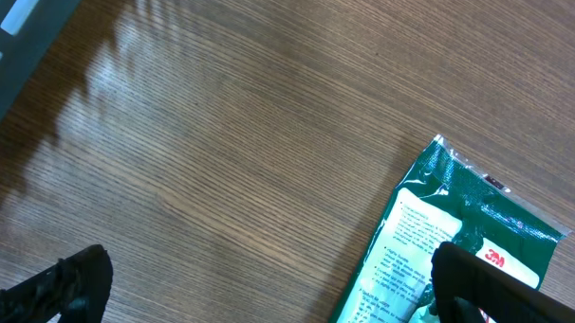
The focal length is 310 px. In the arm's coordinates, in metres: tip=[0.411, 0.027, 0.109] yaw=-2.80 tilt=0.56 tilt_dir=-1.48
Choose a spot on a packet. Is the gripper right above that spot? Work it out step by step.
Packet: at (452, 205)
Where the gripper would land: (245, 216)
Gap right in the image ~ 0.150 m
Gap up in the image ~ 0.007 m
Image right, in the arm's axes = (cos(yaw), sin(yaw)) = (cos(-2.80), sin(-2.80)) = (-0.942, -0.335)
Image up, in the arm's axes = (-sin(yaw), cos(yaw)) = (0.335, -0.942)
Move = gap right * image right + gap up * image up = 0.150 * (-0.942, -0.335) + 0.007 * (0.335, -0.942) = (-0.139, -0.057) m
Goal = tip + move = (0.411, 0.027) + (-0.139, -0.057) = (0.272, -0.030) m
Distance to move = sqrt((-0.139)**2 + (-0.057)**2) = 0.150 m
Lined up (within 0.02 m)? 0.150 >= 0.02, so no
